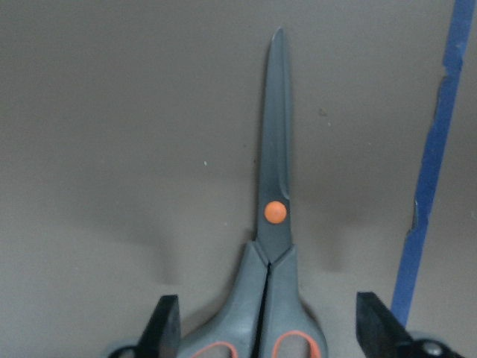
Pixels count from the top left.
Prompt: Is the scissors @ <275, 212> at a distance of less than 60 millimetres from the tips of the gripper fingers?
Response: Yep

